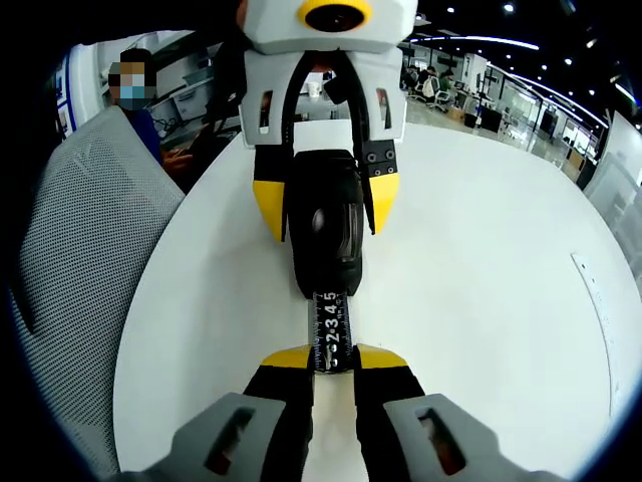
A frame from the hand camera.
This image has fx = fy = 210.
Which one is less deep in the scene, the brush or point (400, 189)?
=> I can't tell, because I don't see any brush.
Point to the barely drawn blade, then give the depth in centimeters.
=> (328, 325), 12 cm
